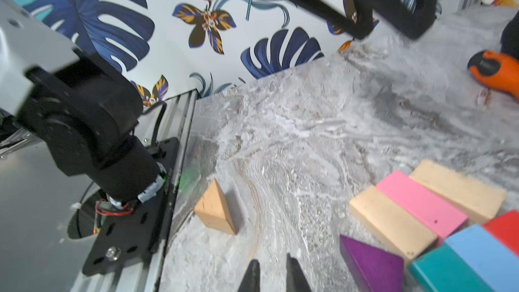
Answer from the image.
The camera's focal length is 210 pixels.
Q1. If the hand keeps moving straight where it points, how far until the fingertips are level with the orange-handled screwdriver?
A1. 8.3 inches

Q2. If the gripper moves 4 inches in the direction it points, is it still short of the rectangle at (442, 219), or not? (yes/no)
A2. No

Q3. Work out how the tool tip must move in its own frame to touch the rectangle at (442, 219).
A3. 5.0 inches to the right / 1.0 inches down / 2.3 inches forward

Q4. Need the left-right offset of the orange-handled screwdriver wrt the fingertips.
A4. 10.7 inches to the right

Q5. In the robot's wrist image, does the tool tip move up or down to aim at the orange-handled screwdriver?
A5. Up

